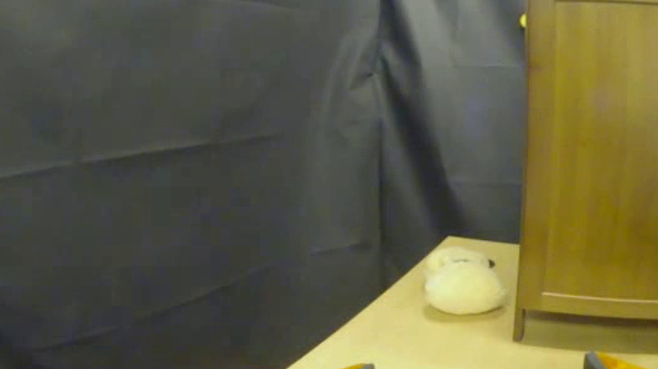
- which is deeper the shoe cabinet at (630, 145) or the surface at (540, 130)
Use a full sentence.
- From the camera's viewpoint, the farther of the shoe cabinet at (630, 145) and the surface at (540, 130) is the surface at (540, 130).
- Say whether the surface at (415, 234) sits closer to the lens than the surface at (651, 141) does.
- no
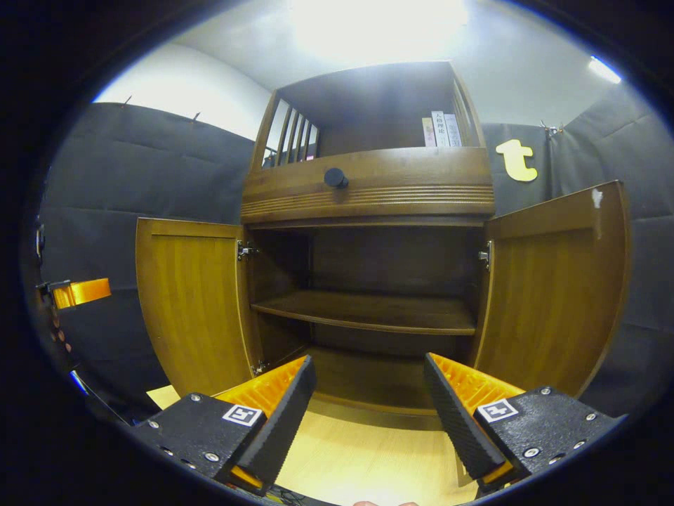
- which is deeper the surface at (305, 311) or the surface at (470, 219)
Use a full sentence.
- From the camera's viewpoint, the farther of the surface at (305, 311) and the surface at (470, 219) is the surface at (305, 311).
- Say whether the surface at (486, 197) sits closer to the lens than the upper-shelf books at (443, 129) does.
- yes
